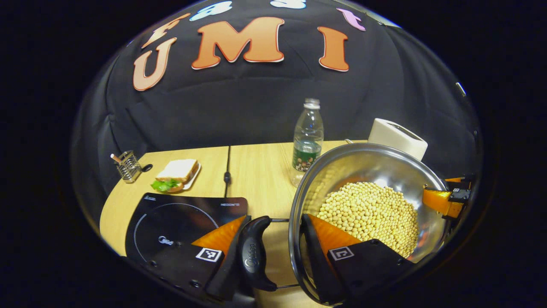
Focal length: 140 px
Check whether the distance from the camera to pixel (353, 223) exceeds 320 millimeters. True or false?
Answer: false
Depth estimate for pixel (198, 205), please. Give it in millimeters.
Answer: 221
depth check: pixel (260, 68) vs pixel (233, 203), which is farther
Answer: pixel (260, 68)
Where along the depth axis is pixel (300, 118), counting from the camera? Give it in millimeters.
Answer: 264
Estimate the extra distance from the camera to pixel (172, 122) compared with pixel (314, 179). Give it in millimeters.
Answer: 344
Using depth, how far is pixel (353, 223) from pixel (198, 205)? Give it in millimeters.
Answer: 266
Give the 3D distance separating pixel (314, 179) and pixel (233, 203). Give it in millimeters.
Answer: 167
